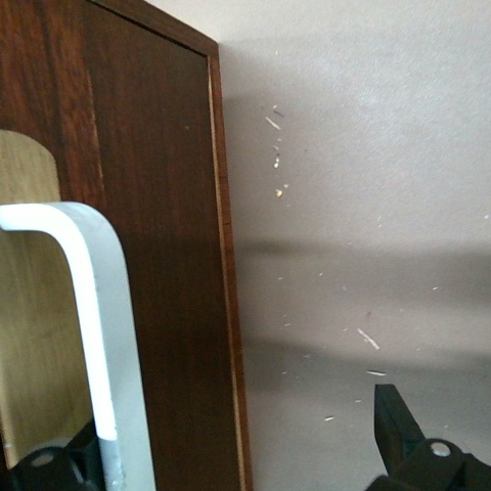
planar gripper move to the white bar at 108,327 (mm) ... 41 left, 44 up
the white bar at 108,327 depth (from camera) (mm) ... 115
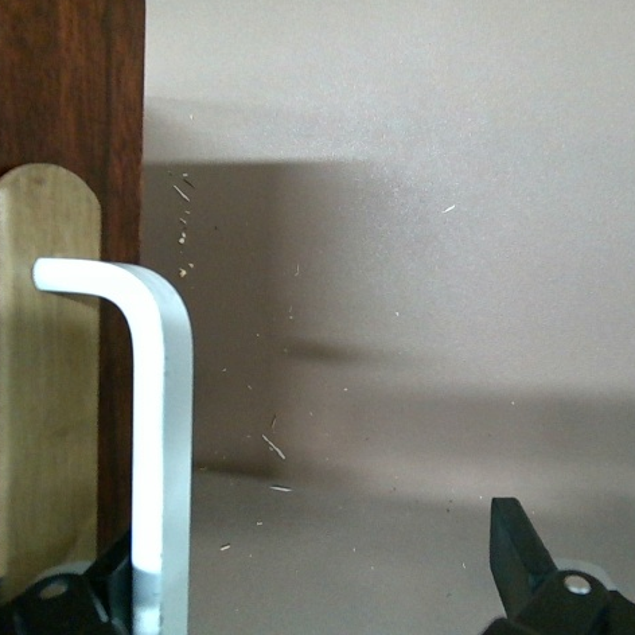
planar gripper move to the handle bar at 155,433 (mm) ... 36 left, 42 up
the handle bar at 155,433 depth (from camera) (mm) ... 111
